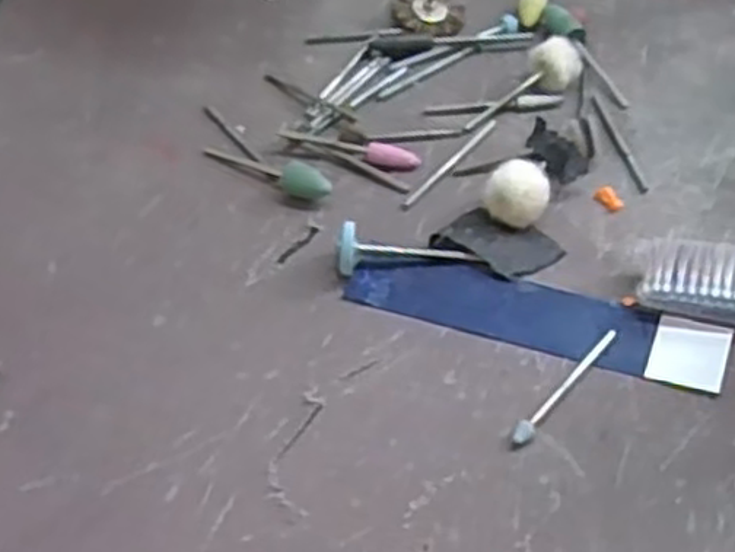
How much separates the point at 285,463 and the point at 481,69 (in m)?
0.155

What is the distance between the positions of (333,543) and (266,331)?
0.065m

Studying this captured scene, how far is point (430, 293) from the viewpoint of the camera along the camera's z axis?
0.269 metres

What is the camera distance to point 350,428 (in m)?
0.246

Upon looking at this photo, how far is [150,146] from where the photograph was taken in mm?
316

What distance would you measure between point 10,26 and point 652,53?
0.219 m

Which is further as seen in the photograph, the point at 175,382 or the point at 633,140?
the point at 633,140

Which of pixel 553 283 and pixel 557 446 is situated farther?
pixel 553 283

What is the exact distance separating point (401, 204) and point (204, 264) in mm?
59

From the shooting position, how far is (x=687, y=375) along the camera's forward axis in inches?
9.60

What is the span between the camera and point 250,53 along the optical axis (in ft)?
1.112

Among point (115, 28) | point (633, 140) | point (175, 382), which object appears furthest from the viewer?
point (115, 28)

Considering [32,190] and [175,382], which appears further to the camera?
[32,190]

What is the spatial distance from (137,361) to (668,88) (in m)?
0.186

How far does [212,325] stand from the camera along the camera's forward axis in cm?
27.0

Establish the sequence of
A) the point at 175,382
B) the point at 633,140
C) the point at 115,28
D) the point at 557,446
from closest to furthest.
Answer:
the point at 557,446 → the point at 175,382 → the point at 633,140 → the point at 115,28

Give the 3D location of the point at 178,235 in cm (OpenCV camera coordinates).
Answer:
(-5.5, -1.2, 29.3)

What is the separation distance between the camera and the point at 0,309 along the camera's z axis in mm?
281

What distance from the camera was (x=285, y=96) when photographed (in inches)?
12.81

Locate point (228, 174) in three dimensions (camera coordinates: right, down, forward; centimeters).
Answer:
(-4.2, -3.1, 30.5)

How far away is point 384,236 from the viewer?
0.926 ft

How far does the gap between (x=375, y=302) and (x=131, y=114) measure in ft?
0.371

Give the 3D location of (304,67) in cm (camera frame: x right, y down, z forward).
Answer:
(-2.1, -6.9, 33.4)
